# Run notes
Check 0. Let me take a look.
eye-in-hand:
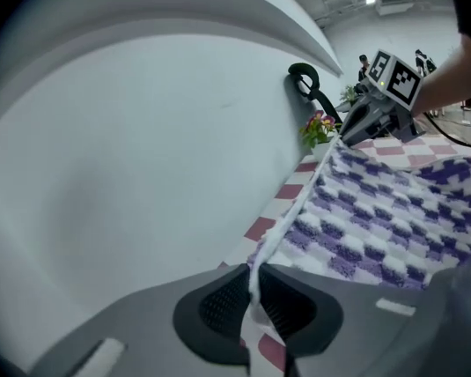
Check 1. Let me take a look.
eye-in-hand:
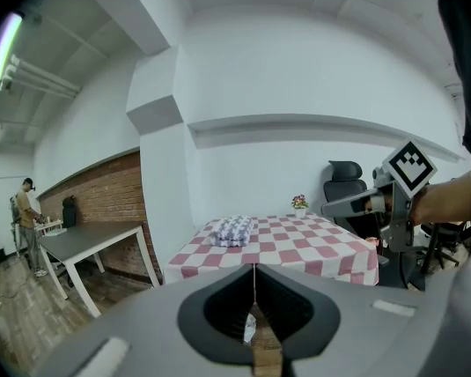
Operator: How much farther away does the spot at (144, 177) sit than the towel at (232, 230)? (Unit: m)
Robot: about 0.390 m
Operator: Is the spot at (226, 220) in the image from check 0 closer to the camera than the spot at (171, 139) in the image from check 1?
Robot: yes
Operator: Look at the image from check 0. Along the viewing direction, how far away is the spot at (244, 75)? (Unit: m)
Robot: about 0.394 m
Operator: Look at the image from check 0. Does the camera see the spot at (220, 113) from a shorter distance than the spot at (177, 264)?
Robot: no
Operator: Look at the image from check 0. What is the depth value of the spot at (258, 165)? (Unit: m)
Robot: about 0.401 m
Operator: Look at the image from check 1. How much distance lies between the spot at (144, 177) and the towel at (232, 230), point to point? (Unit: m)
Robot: about 0.845 m
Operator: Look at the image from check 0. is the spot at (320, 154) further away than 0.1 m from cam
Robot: yes
